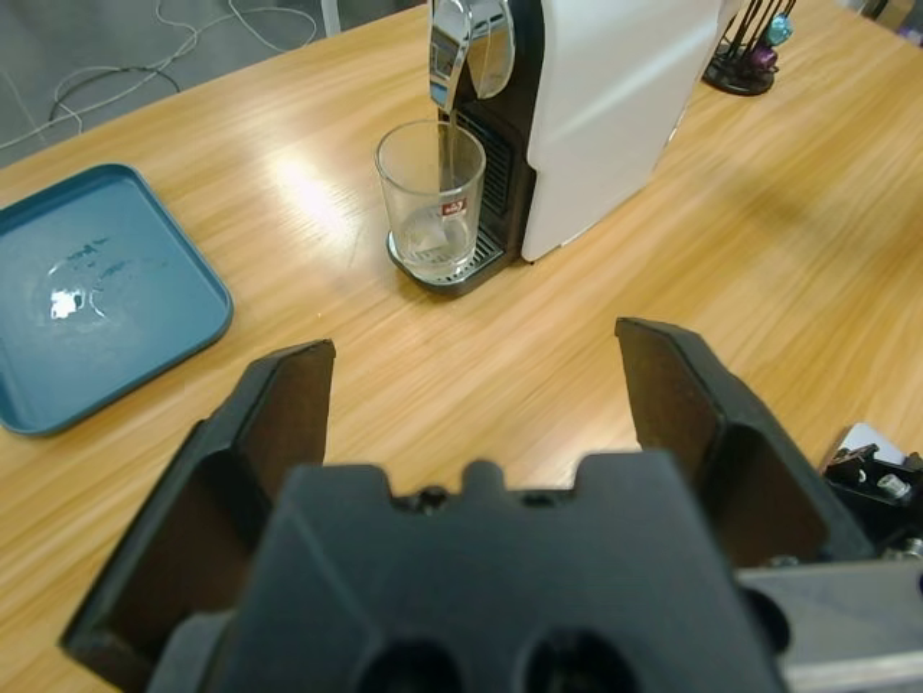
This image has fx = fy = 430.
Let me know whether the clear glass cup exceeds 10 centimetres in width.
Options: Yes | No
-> No
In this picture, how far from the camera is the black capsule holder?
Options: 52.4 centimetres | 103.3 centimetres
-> 52.4 centimetres
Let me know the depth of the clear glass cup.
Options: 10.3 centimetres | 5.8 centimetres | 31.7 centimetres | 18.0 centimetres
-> 31.7 centimetres
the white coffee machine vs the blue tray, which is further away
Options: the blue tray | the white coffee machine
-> the blue tray
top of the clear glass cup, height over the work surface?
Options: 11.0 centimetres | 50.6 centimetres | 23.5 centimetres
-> 11.0 centimetres
